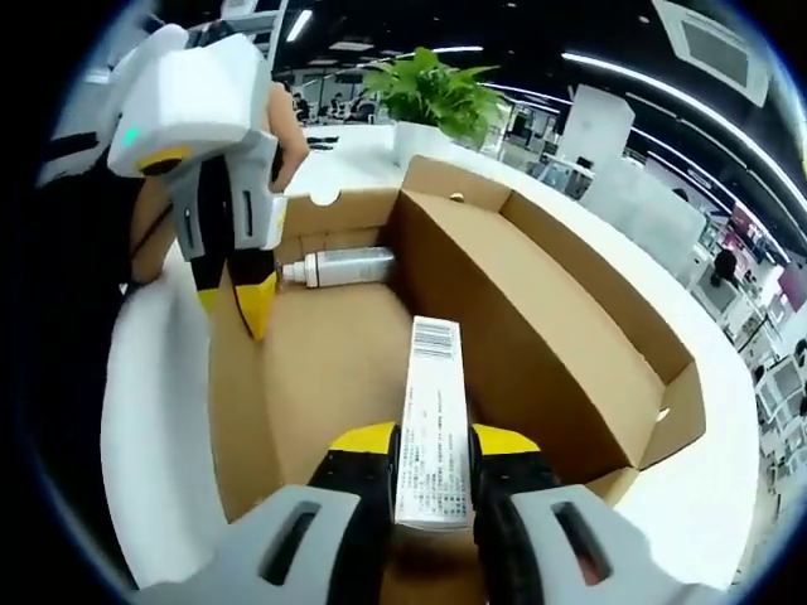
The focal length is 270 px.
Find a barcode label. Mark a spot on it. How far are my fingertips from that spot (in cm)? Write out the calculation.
Where the fingertips would meet: at (443, 416), depth ~ 12.8 cm
Barcode label: at (433, 340), depth ~ 14.0 cm
Ahead = object depth - fingertip depth = 14.0 - 12.8 = 1.2 cm
Right of the fingertips ~ -0.5 cm
Down from the fingertips ~ -3.8 cm
Total distance = sqrt(ahead**2 + right**2 + down**2) = sqrt(1.2**2 + (-0.5)**2 + (-3.8)**2) = 4.0 cm
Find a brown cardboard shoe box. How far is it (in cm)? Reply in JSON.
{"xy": [575, 364], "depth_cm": 13.3}
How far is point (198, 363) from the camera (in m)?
0.162
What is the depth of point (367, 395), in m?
0.179
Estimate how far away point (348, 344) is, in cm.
20.7
